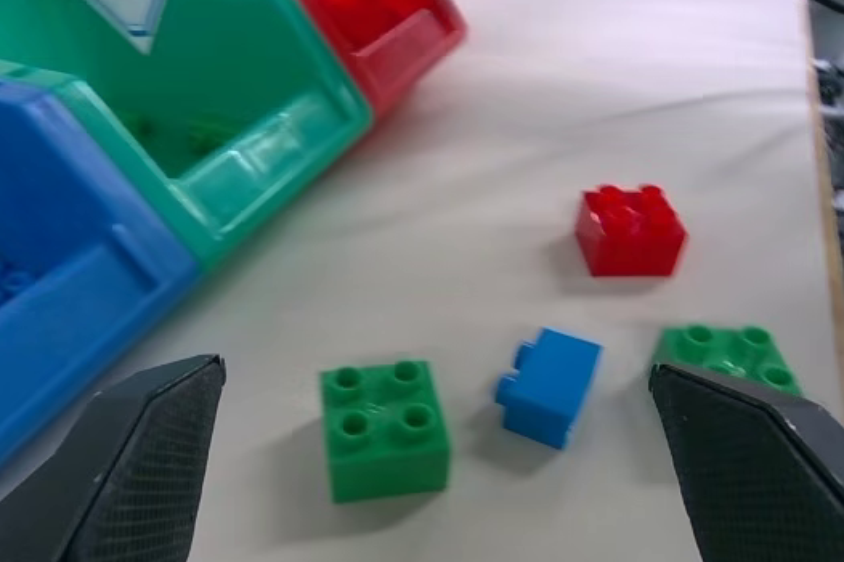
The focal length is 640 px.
I'm about to grab the small blue block @ <543, 395>. How wide is it? Tell me briefly.
Answer: The small blue block @ <543, 395> is approximately 0.020 meters in width.
Before I do anything, I need to know how wide the red block @ <631, 235> is. Use a full sentence.
Answer: The span of the red block @ <631, 235> from edge to edge is 0.040 meters.
For the small blue block @ <543, 395> and the red block @ <631, 235>, whose distance to the camera is larger? Use a full sentence.
Answer: Between the small blue block @ <543, 395> and the red block @ <631, 235>, the more distant from the lens is the red block.
